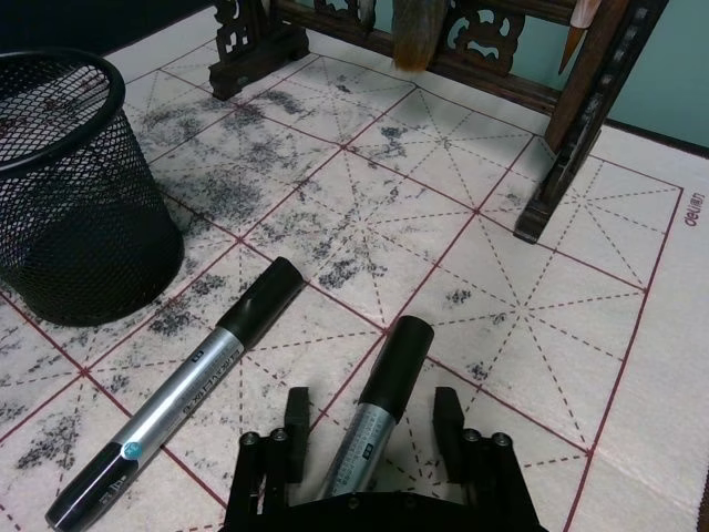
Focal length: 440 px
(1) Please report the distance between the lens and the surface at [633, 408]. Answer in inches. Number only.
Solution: 7.4
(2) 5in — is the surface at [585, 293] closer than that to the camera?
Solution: nope
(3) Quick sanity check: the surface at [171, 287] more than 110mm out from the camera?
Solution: yep
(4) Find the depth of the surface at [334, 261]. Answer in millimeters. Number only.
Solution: 238
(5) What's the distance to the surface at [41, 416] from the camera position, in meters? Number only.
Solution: 0.185
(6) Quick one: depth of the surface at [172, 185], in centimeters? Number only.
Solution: 27.6
